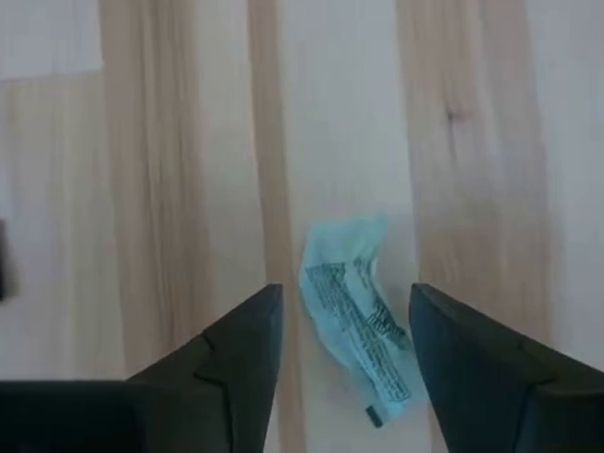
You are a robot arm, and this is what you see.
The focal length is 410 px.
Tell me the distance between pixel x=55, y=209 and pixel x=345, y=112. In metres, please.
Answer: Around 0.090 m
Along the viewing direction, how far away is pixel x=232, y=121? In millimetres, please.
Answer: Around 121 mm
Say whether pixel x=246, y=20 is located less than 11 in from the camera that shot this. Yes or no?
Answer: Yes
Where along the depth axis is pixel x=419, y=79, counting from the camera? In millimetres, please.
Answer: Around 119 mm
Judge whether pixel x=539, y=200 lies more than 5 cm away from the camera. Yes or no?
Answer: Yes
